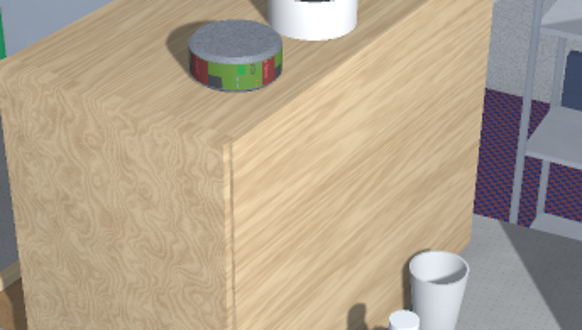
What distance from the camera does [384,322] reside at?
5.027ft

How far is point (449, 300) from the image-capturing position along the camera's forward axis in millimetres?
1492

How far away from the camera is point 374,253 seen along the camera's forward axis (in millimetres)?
1448

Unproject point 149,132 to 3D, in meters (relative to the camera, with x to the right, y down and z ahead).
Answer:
(-0.122, -0.028, 1.167)

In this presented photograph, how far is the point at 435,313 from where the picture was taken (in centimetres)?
150.4

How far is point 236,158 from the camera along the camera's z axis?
1140 millimetres

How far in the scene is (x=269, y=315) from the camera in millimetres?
1282

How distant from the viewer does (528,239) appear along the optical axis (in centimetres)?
169.9

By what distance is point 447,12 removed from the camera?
1418mm

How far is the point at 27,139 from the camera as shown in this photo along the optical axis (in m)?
1.267

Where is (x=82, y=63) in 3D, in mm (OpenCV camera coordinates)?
(-192, -93, 1247)
